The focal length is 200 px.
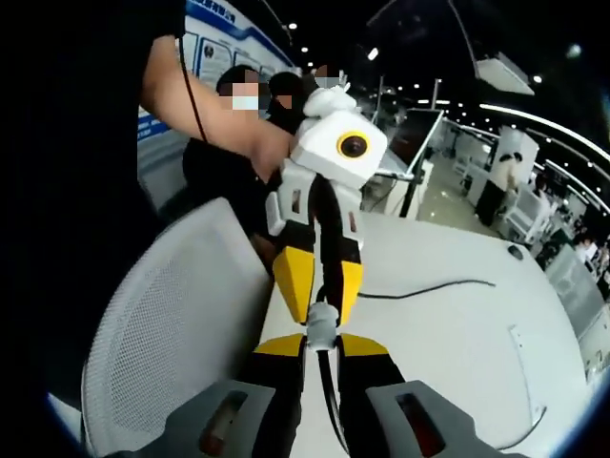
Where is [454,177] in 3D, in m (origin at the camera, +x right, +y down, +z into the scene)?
(3.179, -1.330, 3.635)

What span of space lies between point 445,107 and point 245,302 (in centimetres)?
561.5

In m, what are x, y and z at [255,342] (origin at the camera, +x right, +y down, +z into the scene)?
(-0.097, 0.177, 0.297)

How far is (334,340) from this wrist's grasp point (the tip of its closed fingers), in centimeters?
2.2

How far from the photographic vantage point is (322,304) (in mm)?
120

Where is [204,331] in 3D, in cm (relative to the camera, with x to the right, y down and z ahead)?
(-15.9, 13.8, 24.0)

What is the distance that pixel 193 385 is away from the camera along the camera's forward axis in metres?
0.180

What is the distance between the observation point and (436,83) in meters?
0.445

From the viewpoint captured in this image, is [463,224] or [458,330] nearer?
[458,330]

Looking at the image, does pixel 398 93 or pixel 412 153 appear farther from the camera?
pixel 398 93

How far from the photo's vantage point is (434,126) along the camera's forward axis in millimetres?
438

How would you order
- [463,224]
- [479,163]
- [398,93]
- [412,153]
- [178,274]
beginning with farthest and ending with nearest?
[398,93]
[479,163]
[463,224]
[412,153]
[178,274]

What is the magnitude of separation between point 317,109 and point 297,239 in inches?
4.21

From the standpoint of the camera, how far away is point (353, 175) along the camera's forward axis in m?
0.174

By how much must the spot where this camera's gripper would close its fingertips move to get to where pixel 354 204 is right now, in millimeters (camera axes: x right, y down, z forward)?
(33, -91, 57)

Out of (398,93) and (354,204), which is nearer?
(354,204)

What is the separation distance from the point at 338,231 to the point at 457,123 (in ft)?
18.662

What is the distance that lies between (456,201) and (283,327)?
12.792 feet

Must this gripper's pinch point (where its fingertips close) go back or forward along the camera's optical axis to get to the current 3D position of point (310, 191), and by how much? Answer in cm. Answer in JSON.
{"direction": "forward", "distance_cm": 4.0}

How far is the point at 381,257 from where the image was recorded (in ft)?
1.530

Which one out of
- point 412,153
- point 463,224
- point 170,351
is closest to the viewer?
point 170,351

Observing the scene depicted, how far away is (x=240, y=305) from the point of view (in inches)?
12.64

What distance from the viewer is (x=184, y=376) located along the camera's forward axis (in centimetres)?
17.6

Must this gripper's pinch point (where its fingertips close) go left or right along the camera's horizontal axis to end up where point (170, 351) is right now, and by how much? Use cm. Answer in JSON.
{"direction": "left", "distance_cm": 18.6}

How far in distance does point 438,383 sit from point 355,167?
0.346m

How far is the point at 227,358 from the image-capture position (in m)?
0.244

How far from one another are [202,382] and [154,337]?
0.305 feet
